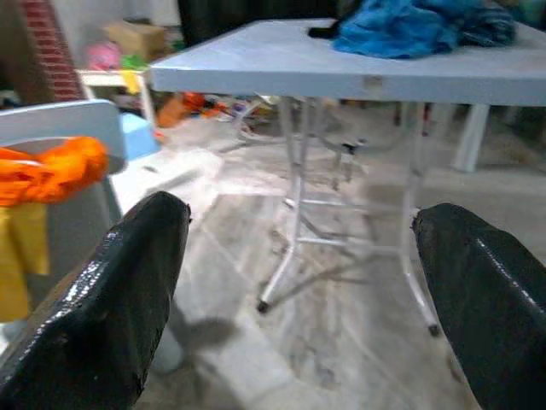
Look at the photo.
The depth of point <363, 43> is 616 mm.
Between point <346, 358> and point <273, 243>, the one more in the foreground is point <346, 358>.
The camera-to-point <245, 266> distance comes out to 1185 mm.
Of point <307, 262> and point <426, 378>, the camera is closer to point <426, 378>.
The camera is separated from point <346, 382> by 846 mm.
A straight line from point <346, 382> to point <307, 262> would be 415 mm long.
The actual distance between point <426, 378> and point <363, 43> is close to 773 mm.
